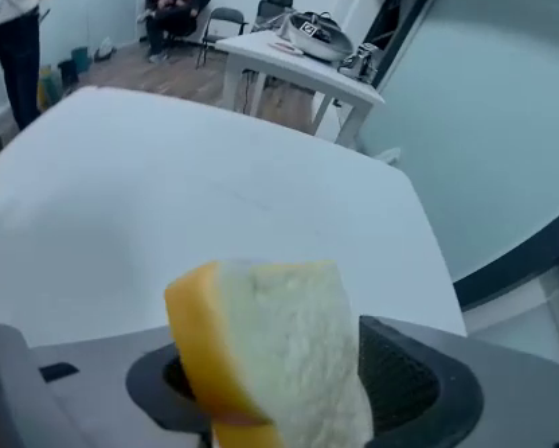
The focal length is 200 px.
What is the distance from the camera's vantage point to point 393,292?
172 mm

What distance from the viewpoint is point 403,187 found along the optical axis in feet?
0.969

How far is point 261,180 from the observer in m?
0.214

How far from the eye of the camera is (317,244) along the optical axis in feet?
0.605

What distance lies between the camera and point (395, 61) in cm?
114.6

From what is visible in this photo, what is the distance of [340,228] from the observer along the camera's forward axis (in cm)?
20.4

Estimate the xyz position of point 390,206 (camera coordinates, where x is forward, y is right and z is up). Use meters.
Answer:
(0.252, 0.151, 0.024)

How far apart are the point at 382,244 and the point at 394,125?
1.263 m

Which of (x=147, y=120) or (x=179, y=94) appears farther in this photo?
(x=179, y=94)

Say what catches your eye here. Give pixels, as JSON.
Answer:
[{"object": "bread slice", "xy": [274, 371]}]

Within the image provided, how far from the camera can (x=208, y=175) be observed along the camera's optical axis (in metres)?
0.200

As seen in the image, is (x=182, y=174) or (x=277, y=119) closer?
(x=182, y=174)

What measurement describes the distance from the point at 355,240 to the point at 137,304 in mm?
195

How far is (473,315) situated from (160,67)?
343.8 cm

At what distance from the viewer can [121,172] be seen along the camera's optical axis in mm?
173

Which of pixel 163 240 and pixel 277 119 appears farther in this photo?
pixel 277 119

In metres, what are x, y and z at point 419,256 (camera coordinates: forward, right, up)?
(0.211, 0.169, -0.040)

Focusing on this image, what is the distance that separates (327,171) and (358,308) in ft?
0.574
